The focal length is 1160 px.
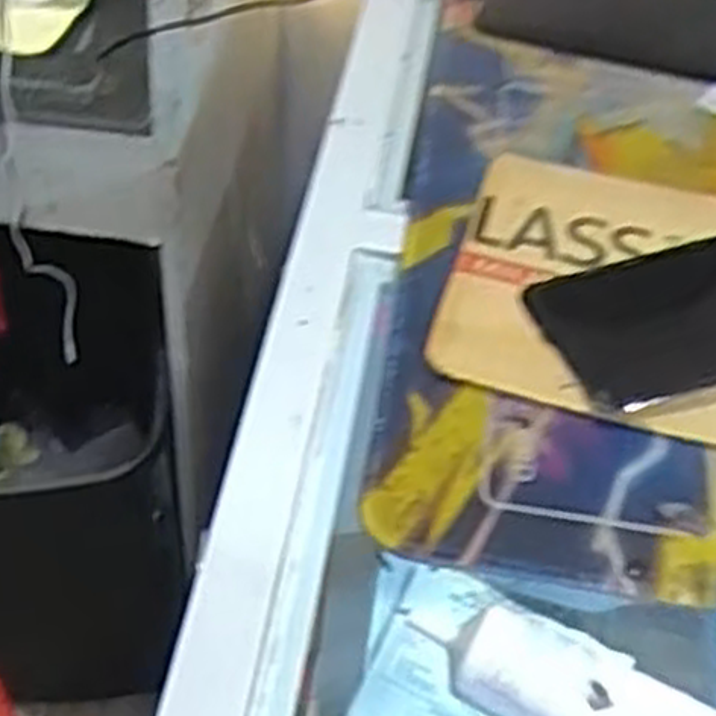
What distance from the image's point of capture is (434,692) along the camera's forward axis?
0.565 meters

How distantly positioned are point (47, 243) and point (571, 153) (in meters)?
0.684

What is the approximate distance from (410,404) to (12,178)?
71.9 centimetres

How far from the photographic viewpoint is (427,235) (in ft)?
1.591

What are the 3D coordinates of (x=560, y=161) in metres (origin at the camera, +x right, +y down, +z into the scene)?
(0.089, -0.087, 0.524)

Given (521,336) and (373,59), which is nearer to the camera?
(521,336)

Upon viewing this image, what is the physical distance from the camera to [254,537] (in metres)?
0.373

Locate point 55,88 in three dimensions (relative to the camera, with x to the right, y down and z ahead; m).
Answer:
(-0.283, -0.252, 1.060)

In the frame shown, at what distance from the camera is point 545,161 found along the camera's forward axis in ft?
1.712

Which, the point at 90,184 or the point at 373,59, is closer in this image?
the point at 373,59

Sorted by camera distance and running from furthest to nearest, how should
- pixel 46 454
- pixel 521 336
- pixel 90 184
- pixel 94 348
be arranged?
1. pixel 46 454
2. pixel 94 348
3. pixel 90 184
4. pixel 521 336

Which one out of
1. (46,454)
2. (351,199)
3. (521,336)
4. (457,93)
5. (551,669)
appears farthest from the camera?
(46,454)

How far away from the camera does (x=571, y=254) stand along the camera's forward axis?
47.5 cm

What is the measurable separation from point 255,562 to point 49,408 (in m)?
1.161

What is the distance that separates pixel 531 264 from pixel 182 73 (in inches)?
22.97

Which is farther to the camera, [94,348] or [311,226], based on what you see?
[94,348]

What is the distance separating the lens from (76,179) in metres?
1.026

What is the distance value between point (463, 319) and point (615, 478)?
0.275 ft

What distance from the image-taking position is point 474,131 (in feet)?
1.748

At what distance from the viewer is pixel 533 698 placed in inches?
12.60

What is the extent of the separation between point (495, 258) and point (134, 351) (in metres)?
0.914

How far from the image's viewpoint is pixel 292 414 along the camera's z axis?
0.419 metres

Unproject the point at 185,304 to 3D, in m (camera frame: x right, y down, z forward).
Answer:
(-0.174, -0.055, 1.160)
